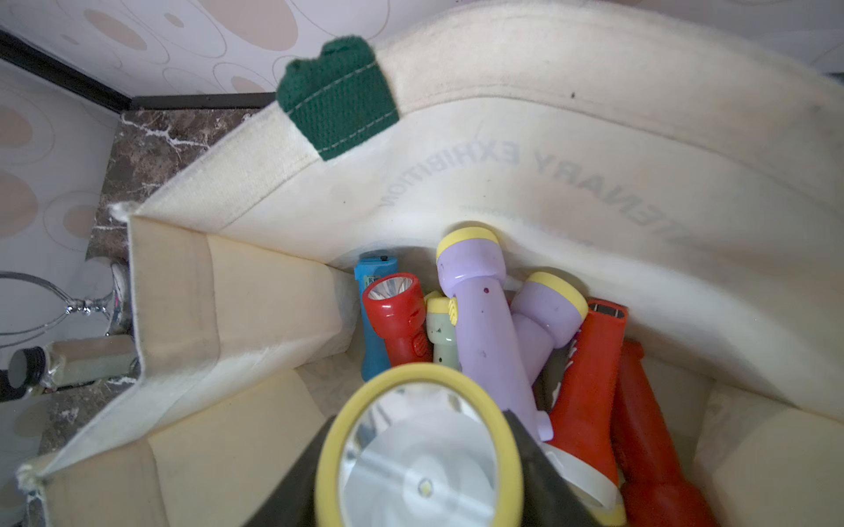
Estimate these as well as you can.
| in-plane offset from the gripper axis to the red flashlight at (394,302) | left 2.0 centimeters, then down 3.0 centimeters |
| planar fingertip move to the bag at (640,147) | right 6.9 centimeters, then up 7.6 centimeters |
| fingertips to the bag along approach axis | 3.7 centimeters |
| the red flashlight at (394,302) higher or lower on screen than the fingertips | higher |
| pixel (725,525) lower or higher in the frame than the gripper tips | lower |
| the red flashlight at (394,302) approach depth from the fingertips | 11.3 centimeters |
